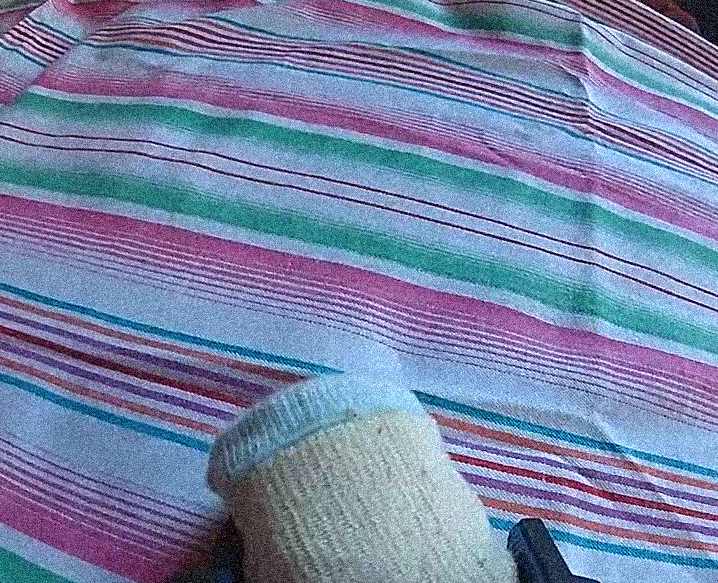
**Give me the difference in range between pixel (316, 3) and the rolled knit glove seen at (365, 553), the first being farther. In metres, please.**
0.191

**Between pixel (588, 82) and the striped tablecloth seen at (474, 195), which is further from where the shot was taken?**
pixel (588, 82)

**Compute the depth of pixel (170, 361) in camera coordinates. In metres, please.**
0.151

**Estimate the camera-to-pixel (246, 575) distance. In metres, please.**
0.095

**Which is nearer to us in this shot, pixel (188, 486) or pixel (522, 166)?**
pixel (188, 486)

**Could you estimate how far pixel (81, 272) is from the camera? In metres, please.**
0.169

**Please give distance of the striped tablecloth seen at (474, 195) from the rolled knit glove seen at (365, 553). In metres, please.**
0.145

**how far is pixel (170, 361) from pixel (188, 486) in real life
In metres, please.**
0.038

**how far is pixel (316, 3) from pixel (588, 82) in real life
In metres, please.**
0.155

